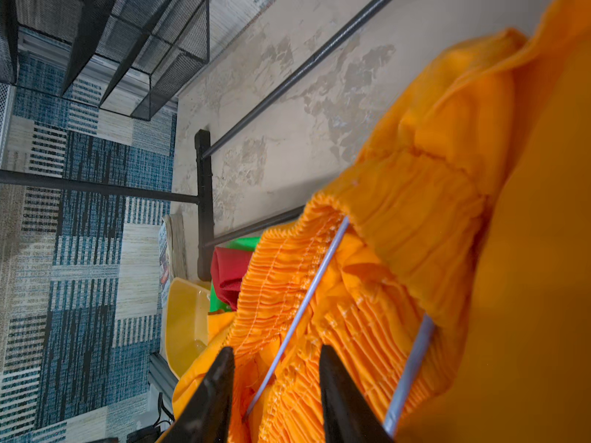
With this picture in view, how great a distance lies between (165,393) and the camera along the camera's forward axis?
0.626 metres

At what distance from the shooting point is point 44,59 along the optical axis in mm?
556

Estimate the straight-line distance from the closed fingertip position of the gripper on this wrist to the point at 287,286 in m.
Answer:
0.071

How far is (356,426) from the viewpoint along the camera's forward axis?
0.062 metres

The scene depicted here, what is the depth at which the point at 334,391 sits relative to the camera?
7.4cm

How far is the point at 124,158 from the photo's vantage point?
680mm

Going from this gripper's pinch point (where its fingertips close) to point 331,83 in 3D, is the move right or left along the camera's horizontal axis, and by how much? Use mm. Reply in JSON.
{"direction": "right", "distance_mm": 53}

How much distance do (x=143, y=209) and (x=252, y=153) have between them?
0.478 m

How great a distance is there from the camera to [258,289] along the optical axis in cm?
16.1

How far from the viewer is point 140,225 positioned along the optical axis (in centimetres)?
70.9

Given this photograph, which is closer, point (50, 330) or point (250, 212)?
point (250, 212)

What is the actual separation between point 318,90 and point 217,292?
0.916 feet

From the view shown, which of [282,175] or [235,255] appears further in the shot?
[282,175]

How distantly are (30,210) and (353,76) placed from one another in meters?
0.747

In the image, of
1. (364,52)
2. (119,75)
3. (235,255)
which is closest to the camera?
(235,255)

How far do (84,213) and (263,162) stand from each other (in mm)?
542

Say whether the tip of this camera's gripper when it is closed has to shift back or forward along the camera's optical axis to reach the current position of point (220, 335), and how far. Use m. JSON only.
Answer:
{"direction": "forward", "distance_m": 0.165}

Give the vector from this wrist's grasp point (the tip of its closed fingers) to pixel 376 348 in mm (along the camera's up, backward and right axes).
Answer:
(-6, -25, 45)

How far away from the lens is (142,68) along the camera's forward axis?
611 millimetres

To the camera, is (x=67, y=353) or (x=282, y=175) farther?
(x=67, y=353)

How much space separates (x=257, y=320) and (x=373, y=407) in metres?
0.086

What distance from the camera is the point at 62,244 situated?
0.580m

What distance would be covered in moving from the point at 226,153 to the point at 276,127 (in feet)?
0.498

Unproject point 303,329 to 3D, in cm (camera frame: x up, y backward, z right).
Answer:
(-6.9, -17.3, 0.5)

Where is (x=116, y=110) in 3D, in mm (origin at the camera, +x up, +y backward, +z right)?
(294, -665, -508)

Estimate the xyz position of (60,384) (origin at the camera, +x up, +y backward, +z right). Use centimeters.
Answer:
(-37.7, -57.6, -58.5)

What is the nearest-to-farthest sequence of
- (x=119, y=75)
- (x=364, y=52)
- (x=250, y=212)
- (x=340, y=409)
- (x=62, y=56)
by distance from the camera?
(x=340, y=409) < (x=364, y=52) < (x=250, y=212) < (x=119, y=75) < (x=62, y=56)
